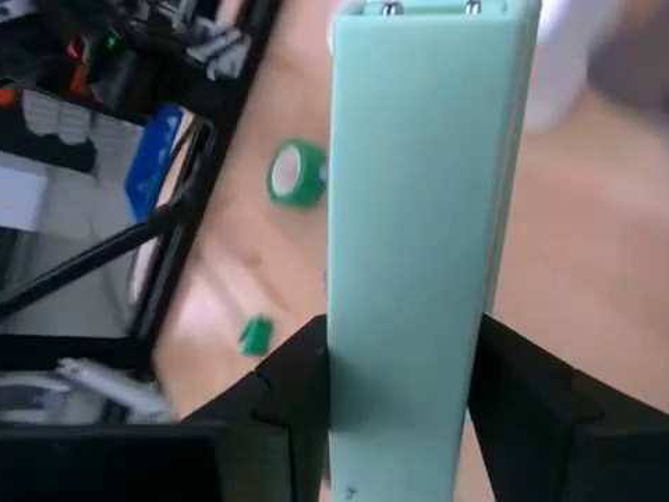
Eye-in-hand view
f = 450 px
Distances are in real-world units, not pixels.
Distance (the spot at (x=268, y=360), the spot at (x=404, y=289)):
1.0 in.
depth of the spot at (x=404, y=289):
3.0 in.
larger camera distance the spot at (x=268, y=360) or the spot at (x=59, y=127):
The spot at (x=59, y=127).
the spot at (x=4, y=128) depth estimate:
134.1 in.
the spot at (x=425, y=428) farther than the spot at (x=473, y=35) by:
1.0 in.
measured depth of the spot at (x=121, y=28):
17.1 in.
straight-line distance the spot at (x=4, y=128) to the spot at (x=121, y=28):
148.9 in.
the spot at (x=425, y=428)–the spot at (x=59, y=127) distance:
108.9 in.
